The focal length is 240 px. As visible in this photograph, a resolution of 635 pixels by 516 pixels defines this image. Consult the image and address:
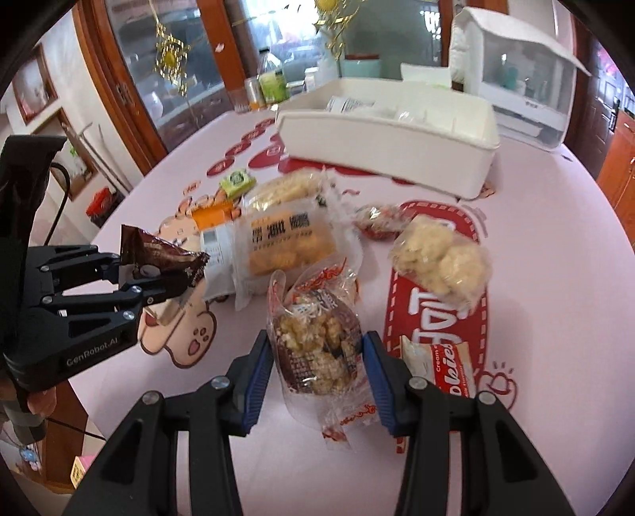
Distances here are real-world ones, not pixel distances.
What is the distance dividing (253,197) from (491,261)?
272 millimetres

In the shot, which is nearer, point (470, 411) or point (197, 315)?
point (470, 411)

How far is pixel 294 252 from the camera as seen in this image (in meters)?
0.194

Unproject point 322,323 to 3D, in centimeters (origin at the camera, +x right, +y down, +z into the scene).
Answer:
(0.2, 2.1, 10.2)

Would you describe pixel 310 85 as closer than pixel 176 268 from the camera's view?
No

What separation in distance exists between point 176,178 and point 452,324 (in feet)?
1.759

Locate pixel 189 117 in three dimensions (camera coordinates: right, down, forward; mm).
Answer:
(-873, -1049, 1216)

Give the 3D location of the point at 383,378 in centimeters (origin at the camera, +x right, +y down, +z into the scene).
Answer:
(2.4, 3.8, 8.1)

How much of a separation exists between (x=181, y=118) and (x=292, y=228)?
1618 mm

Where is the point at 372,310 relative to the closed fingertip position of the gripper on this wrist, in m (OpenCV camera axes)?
(0.044, -0.006, 0.068)

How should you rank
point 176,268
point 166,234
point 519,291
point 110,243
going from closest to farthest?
1. point 176,268
2. point 519,291
3. point 166,234
4. point 110,243

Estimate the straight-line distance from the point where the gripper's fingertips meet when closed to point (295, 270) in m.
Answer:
0.076

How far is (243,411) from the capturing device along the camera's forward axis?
6.7cm

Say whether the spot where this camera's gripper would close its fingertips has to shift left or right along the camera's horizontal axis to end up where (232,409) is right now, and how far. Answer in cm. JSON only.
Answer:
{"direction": "left", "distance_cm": 3.0}

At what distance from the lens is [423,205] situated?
256mm

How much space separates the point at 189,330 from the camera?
213 millimetres

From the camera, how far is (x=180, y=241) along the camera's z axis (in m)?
0.293

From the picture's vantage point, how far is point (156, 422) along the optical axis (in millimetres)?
51

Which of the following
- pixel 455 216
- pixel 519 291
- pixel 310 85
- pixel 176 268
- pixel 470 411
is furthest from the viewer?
pixel 310 85

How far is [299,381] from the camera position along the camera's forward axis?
0.321 feet

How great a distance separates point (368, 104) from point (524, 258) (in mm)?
354

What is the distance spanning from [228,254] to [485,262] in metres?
0.235

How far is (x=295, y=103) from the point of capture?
0.328 metres

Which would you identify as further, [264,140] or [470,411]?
[264,140]

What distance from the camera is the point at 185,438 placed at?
0.500ft

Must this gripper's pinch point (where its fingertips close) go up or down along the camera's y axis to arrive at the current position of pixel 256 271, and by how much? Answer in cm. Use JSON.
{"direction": "up", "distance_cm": 3.8}

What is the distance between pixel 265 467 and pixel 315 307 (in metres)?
0.141
